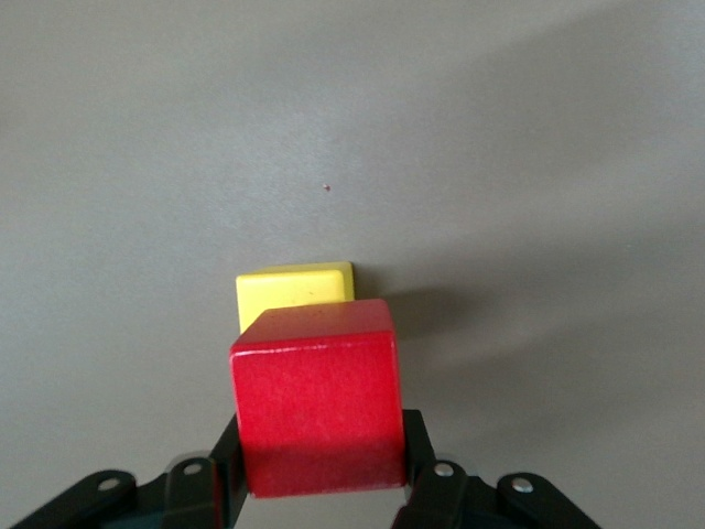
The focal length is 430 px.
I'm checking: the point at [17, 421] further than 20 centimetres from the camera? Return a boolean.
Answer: True
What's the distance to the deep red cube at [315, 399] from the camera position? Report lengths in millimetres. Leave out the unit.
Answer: 127
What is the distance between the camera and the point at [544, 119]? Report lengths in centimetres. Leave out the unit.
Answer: 22.3
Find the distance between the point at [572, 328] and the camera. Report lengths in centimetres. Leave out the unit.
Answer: 23.4
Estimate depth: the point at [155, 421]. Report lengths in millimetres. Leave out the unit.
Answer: 257
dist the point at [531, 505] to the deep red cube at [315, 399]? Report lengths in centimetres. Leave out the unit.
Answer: 6.2
